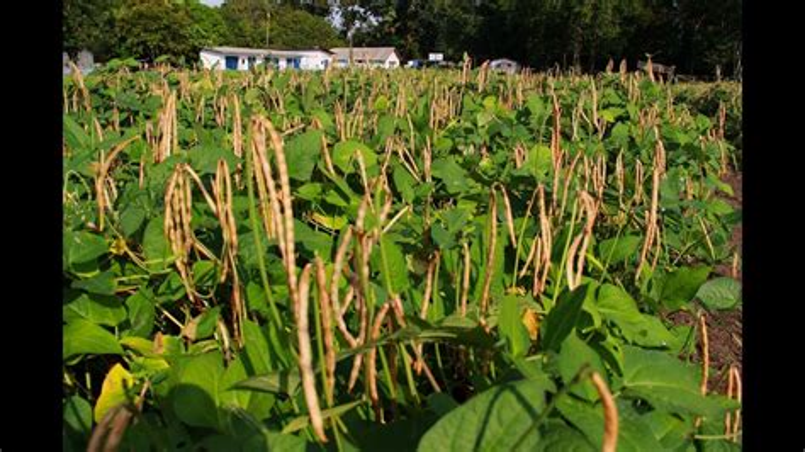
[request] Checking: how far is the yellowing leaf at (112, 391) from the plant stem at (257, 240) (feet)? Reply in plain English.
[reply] The vector from the yellowing leaf at (112, 391) to the plant stem at (257, 240) has a length of 1.1 ft.
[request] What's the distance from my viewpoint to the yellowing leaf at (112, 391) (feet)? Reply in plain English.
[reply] The camera sees the yellowing leaf at (112, 391) at a depth of 5.3 ft.
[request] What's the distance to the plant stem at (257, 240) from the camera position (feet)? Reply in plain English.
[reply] The camera sees the plant stem at (257, 240) at a depth of 4.8 ft.
